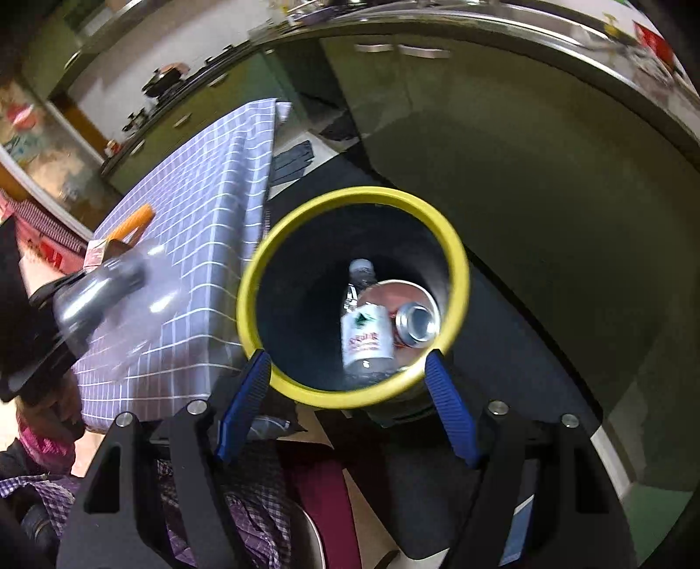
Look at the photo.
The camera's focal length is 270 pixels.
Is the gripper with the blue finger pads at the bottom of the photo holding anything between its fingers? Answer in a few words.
No, nothing between them.
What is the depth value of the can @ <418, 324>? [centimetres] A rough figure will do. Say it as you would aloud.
Thirty-five centimetres.
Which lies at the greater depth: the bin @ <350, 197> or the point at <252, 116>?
The point at <252, 116>.
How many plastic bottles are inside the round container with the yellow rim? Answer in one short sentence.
There is one plastic bottle inside it.
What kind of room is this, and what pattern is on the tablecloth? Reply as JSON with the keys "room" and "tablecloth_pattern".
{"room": "kitchen", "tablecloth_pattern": "checked"}
